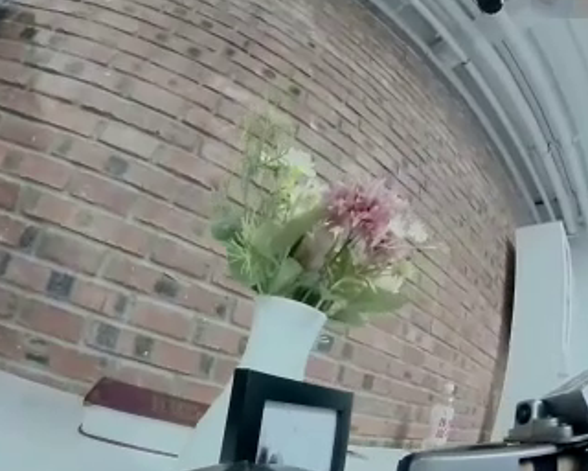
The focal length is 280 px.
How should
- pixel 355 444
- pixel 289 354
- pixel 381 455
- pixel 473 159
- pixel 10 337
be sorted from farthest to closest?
pixel 473 159 → pixel 355 444 → pixel 381 455 → pixel 10 337 → pixel 289 354

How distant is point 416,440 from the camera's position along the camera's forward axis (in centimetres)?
73.9

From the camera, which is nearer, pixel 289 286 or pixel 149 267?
pixel 289 286

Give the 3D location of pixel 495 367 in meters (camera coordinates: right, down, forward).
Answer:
(1.058, 0.596, 1.171)

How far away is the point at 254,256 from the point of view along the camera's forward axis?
185 mm

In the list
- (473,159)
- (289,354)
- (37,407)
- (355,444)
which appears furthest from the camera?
(473,159)

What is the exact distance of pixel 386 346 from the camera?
72.9 cm

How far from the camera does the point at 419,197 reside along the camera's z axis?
0.970 meters

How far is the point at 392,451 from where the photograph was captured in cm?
60.1

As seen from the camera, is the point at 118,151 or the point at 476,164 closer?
the point at 118,151

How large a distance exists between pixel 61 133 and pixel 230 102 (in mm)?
363

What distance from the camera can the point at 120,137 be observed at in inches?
18.84

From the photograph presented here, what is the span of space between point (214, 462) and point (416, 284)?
0.855 meters

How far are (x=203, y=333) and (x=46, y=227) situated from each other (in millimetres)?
340

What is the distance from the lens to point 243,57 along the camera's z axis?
2.274ft

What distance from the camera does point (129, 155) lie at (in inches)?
18.92

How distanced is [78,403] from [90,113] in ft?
1.742

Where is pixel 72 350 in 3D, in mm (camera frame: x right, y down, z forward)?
(-363, 170, 339)

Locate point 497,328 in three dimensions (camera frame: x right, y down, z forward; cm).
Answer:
(105.1, 40.6, 122.2)

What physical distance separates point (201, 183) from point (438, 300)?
2.783 feet

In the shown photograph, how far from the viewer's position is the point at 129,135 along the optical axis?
0.489m

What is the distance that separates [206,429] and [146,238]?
397 mm
